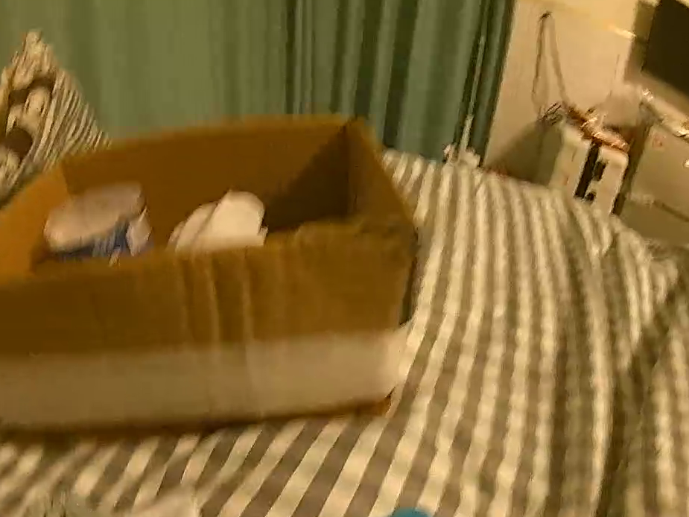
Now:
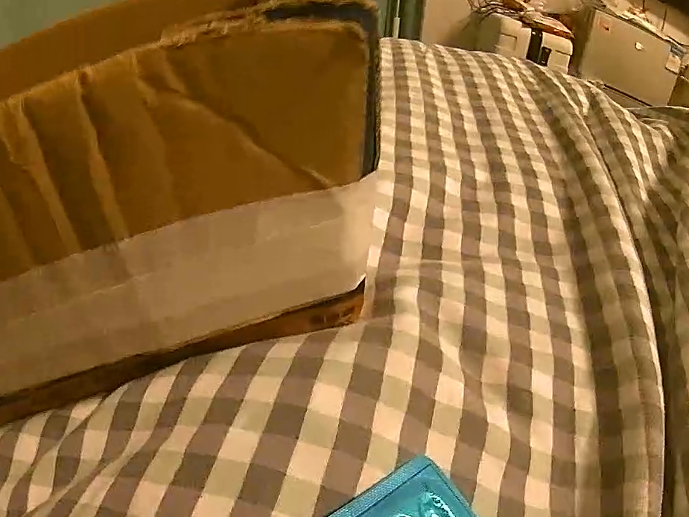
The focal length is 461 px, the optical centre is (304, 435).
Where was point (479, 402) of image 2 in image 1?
[458, 482]
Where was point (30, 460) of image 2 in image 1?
[140, 472]
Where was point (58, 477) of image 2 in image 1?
[163, 487]
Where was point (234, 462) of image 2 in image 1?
[292, 495]
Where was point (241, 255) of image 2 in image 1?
[317, 366]
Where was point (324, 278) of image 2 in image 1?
[367, 387]
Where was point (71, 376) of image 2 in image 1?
[184, 419]
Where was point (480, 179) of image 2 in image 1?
[497, 314]
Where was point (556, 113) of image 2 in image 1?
[573, 255]
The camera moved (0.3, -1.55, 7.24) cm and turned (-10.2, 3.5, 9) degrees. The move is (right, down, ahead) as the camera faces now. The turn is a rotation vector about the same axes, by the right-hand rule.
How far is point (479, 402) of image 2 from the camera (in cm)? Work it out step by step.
In image 1: (458, 482)
Lens distortion: too large to triangulate
Depth by eye ≈ 13.9 cm
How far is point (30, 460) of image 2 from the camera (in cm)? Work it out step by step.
In image 1: (140, 472)
Lens distortion: too large to triangulate
Depth by eye ≈ 14.3 cm
